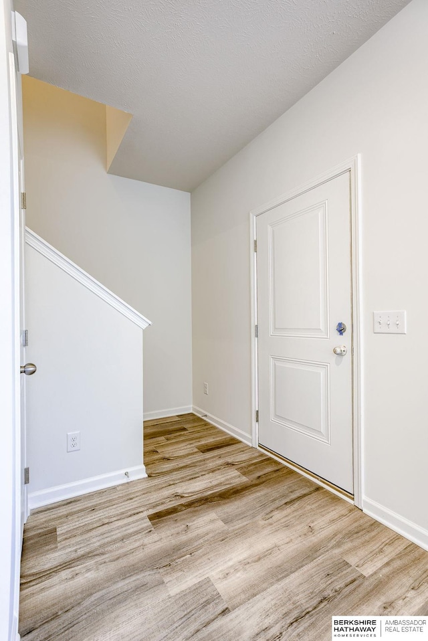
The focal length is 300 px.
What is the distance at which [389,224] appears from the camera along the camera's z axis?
61.2 inches

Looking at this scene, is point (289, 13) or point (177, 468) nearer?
point (289, 13)

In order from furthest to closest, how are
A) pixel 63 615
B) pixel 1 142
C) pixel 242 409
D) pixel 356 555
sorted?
pixel 242 409, pixel 356 555, pixel 63 615, pixel 1 142

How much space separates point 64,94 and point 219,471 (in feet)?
12.0

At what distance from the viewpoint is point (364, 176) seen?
1.67 meters

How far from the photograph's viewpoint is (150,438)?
9.12ft

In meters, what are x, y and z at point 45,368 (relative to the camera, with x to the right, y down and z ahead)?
(-1.00, 0.28, 1.81)

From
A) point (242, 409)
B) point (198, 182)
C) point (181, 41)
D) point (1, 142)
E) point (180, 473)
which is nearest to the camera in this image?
point (1, 142)

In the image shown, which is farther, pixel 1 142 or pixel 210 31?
pixel 210 31

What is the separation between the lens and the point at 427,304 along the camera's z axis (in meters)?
1.41

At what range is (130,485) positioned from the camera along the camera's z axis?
2.00m

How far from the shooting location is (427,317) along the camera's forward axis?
1.41 m

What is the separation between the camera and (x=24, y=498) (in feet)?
5.20

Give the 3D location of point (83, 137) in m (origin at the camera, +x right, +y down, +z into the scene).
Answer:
(-1.27, -1.79, 2.98)

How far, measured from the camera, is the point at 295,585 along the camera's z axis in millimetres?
1229

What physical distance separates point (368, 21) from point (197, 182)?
203 centimetres

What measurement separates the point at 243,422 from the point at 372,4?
2.76 metres

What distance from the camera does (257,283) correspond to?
254cm

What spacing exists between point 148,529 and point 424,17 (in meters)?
2.78

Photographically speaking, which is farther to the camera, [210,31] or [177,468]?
[177,468]

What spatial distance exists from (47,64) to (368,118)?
1.88 meters

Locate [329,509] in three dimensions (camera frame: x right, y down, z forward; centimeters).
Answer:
(65, 106, 171)

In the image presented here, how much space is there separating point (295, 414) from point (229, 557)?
1024 mm
